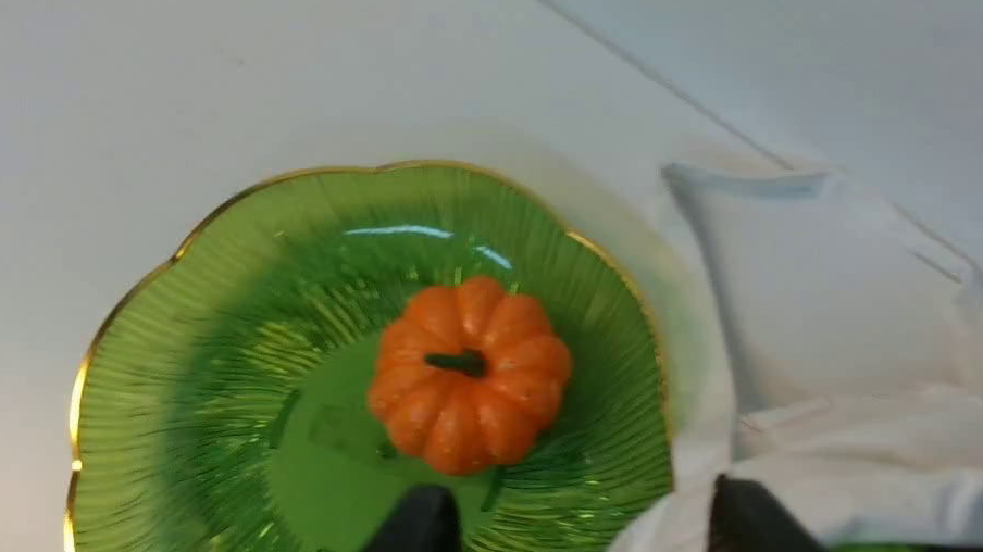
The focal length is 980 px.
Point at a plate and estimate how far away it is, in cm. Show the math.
Location: (240, 478)
Endpoints: (71, 419), (662, 414)
Size in pixels = √((662 - 71)² + (419 - 414)²) = 591 px
Real size ≈ 24.1 cm
Depth = focal length × real size / size in pixels = 980 × 24.1 / 591 = 40.0 cm
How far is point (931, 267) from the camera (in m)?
0.454
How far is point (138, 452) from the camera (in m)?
0.402
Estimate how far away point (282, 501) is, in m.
0.403
